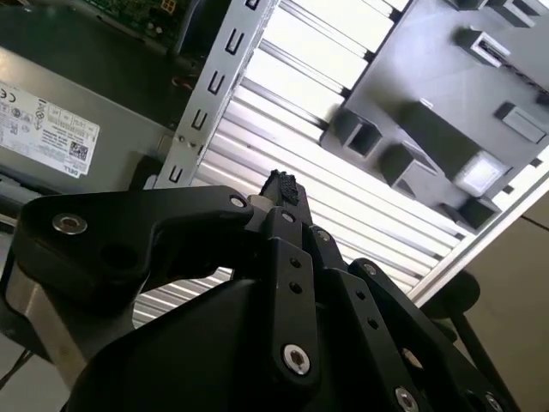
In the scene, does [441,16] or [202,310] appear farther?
[441,16]

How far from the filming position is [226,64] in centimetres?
16.9

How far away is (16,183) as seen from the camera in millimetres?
217

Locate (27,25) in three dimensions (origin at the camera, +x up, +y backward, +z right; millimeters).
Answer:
(116, -216, -158)

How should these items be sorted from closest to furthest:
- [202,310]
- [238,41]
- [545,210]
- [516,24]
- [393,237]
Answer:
[202,310] → [238,41] → [516,24] → [393,237] → [545,210]

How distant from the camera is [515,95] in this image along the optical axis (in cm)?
33.5

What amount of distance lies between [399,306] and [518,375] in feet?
8.334

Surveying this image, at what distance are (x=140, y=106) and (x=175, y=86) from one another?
66mm

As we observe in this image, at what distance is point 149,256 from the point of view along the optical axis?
7.3 cm

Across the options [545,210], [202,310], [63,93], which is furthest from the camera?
[545,210]

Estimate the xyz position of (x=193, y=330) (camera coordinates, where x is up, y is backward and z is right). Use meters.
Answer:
(-0.025, -0.066, -0.016)

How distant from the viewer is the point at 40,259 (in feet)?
0.209

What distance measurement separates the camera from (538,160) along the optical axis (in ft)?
1.248

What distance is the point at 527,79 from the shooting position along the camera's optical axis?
1.060 ft

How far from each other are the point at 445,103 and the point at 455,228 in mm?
170

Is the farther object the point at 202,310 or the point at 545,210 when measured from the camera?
the point at 545,210

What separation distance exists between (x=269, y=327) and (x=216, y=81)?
0.462 ft

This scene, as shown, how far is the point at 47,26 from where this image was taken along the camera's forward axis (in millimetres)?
232

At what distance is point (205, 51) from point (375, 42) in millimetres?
200

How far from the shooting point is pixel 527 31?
30.5 centimetres

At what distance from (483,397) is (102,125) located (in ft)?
0.709

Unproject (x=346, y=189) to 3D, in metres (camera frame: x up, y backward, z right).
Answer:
(0.019, -0.400, 0.086)
